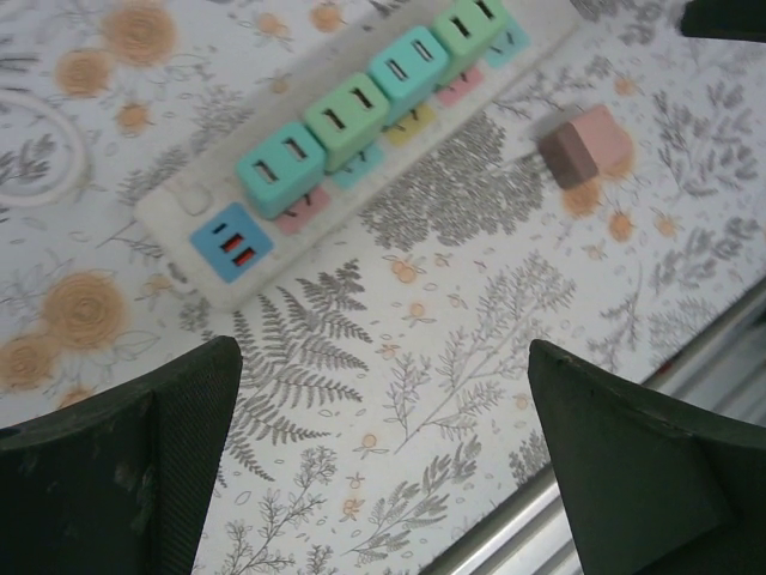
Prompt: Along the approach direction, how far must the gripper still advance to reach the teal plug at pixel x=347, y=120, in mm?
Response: 128 mm ahead.

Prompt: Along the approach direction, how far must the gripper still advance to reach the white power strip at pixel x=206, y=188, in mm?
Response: 126 mm ahead.

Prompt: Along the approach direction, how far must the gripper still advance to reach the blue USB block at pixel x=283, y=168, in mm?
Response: 104 mm ahead.

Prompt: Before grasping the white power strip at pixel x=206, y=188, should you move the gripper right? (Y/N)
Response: N

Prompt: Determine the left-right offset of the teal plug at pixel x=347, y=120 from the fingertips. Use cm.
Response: It comes to 1.8 cm left.

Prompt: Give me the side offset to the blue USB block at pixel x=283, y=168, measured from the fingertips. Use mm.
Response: 48 mm left, roughly.

